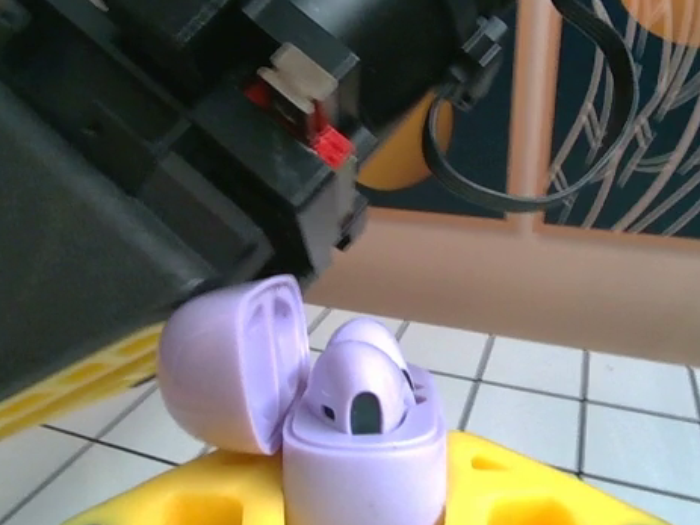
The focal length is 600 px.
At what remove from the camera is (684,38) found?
561 millimetres

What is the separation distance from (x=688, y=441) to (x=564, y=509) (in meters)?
0.526

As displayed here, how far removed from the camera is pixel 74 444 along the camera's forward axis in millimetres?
529

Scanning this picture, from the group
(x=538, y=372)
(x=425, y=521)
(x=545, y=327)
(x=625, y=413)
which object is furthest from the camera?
(x=545, y=327)

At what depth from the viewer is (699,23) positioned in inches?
21.72

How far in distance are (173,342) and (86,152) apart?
0.043m

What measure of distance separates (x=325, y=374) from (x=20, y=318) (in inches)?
1.91

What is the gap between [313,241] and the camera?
0.354 ft

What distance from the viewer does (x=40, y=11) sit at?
3.97 inches

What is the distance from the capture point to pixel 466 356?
635 mm

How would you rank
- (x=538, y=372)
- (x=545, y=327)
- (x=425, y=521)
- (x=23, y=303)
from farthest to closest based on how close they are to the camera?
1. (x=545, y=327)
2. (x=538, y=372)
3. (x=23, y=303)
4. (x=425, y=521)

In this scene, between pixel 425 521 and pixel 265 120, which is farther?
pixel 265 120

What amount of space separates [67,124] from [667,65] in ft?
2.039

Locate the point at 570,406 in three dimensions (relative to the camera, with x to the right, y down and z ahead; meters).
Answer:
(0.205, 0.133, 0.555)

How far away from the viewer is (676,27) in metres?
0.560

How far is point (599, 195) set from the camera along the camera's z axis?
0.648m

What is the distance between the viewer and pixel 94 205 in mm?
90

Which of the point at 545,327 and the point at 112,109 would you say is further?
the point at 545,327

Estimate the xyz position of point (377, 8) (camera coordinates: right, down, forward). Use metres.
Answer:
(0.005, -0.047, 0.110)

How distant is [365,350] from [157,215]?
45mm

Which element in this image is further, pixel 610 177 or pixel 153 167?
pixel 610 177

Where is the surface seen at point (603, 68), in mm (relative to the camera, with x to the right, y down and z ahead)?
(259, -198, 599)

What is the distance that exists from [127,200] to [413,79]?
0.200ft
